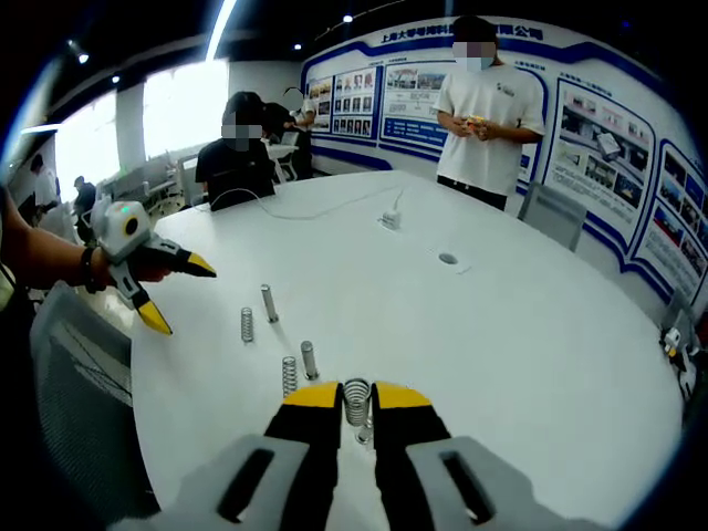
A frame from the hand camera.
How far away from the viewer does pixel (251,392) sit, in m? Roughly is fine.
0.21 metres
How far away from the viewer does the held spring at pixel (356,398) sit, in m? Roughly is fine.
0.12 metres
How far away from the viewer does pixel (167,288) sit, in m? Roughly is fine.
0.33 metres
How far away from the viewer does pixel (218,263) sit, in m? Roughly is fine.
0.40 metres
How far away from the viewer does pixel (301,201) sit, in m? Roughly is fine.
0.68 metres
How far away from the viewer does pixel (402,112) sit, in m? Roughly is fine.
2.20 metres
